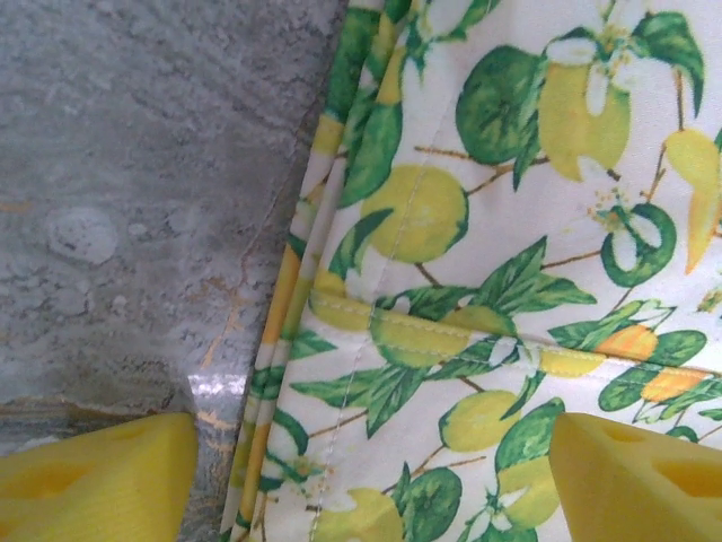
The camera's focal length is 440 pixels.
Input: does the gripper need to shift left to line up with the cloth @ column 517, row 273
Format: JSON
Output: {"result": false}
